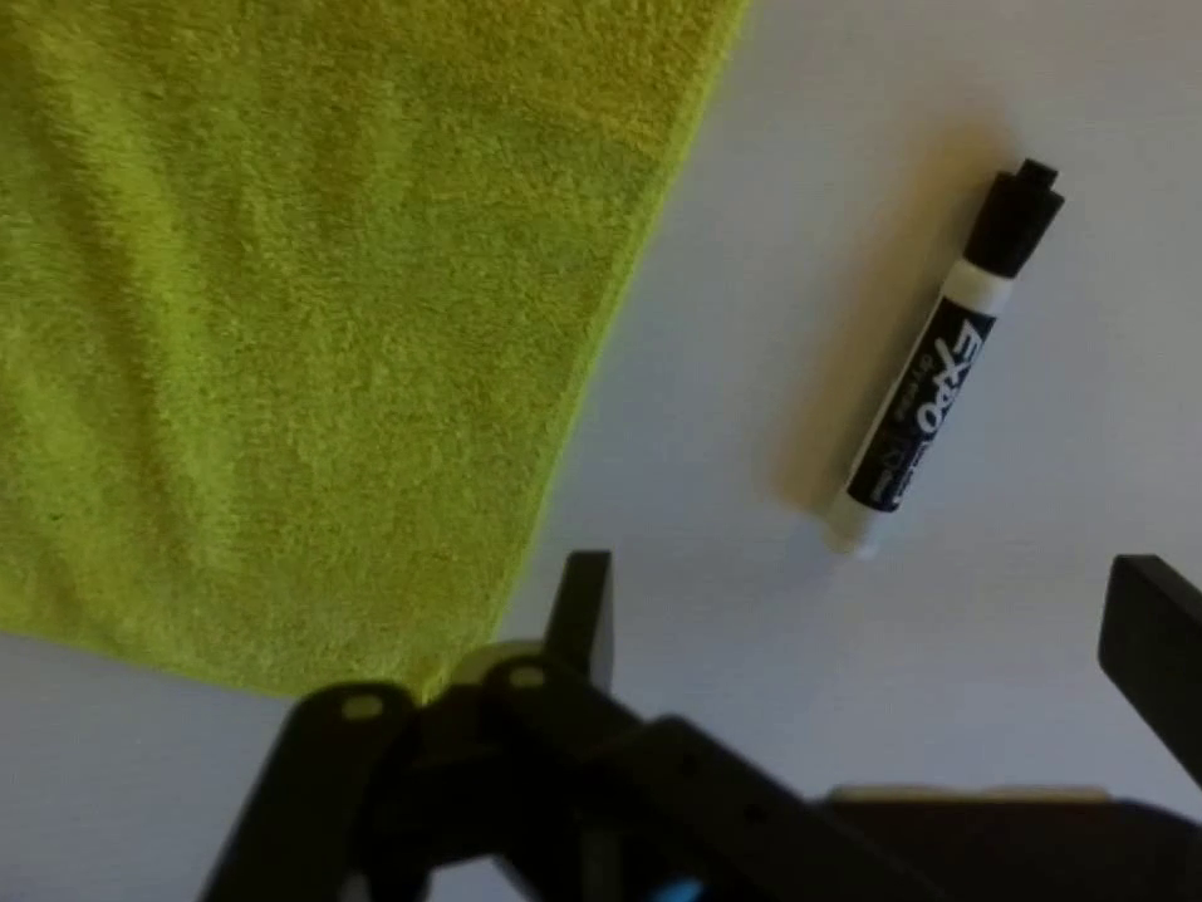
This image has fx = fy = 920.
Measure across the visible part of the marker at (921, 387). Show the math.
Real span ≈ 12.7 cm
Opposite edges: (836, 548), (1042, 164)
Apparent span = √((1042 − 836)² + (548 − 164)²) = 436 px
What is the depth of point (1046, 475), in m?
0.290
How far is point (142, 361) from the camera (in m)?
0.254
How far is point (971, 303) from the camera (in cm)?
24.4
